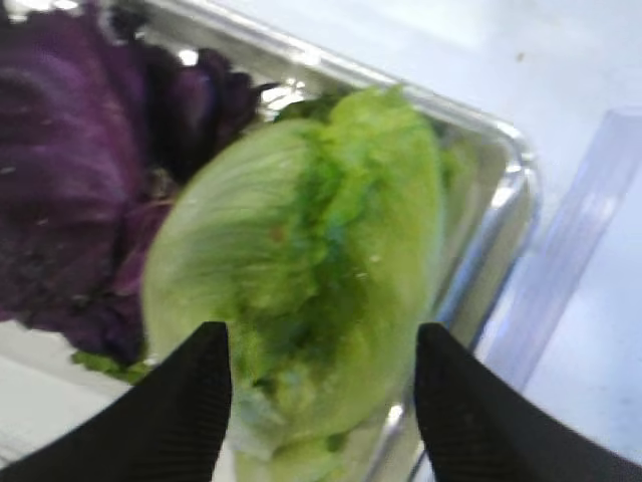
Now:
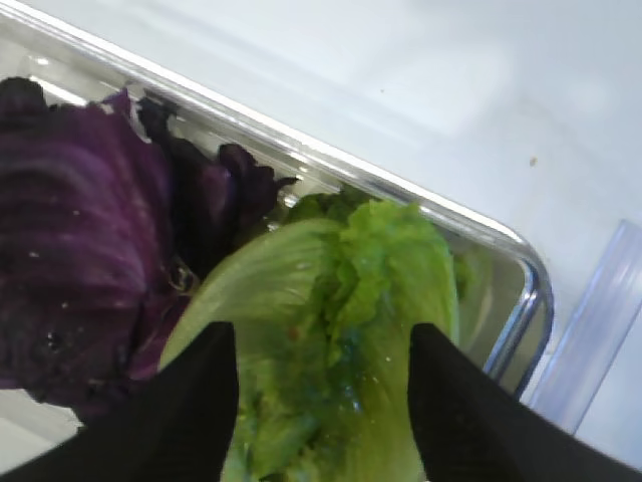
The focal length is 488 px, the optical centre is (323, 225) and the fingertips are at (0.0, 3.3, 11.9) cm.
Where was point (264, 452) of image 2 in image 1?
[255, 357]
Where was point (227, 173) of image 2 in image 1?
[204, 76]
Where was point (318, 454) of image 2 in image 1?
[308, 354]
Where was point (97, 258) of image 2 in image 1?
[73, 169]
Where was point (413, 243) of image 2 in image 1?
[397, 132]
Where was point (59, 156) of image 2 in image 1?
[25, 63]
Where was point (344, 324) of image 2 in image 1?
[328, 223]
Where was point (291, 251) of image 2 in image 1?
[273, 150]
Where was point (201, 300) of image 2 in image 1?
[182, 207]
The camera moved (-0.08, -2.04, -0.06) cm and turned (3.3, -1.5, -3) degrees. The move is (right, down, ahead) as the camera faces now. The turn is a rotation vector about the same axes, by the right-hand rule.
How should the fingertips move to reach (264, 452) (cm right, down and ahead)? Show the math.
Match in image 1: (255, 357)
Lens distortion: small
Corrected for the turn = (255, 357) rotated by (-3.3, 1.5, 3) degrees = (259, 384)
Parallax in y = 384 - 452 = -68 px
Pixels from centre = 384 - 225 = 159 px
Depth = (focal length · move down - pixels from centre · move ahead) / parallax = (488 · (-2.04) - 159 · (-0.06)) / (-68) = (-995.52 - (-9.54)) / (-68) = -985.98 / (-68) = 14.5 cm
Right of the camera = (x - centre x) · depth / focal length = (264 - 323) · 14.5 / 488 = -1.8 cm
Down from the camera = (y - centre y) · depth / focal length = (452 - 225) · 14.5 / 488 = 6.7 cm
From the fingertips = (right, down, depth) - fingertips = (-1.8, 6.7, 14.5) - (0.0, 3.3, 11.9) = (-1.8, 3.4, 2.6) cm
Between the fingers? no
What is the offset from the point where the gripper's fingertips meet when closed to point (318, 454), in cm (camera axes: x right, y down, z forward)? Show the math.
Match in image 1: (308, 354)
Lens distortion: small
Corrected for the turn = (308, 354) rotated by (-3.3, 1.5, 3) degrees = (313, 384)
Parallax in y = 384 - 454 = -70 px
Pixels from centre = 384 - 225 = 159 px
Depth = (focal length · move down - pixels from centre · move ahead) / parallax = (488 · (-2.04) - 159 · (-0.06)) / (-70) = (-995.52 - (-9.54)) / (-70) = -985.98 / (-70) = 14.1 cm
Right of the camera = (x - centre x) · depth / focal length = (318 - 323) · 14.1 / 488 = -0.1 cm
Down from the camera = (y - centre y) · depth / focal length = (454 - 225) · 14.1 / 488 = 6.6 cm
From the fingertips = (right, down, depth) - fingertips = (-0.1, 6.6, 14.1) - (0.0, 3.3, 11.9) = (-0.1, 3.3, 2.2) cm
Between the fingers? no
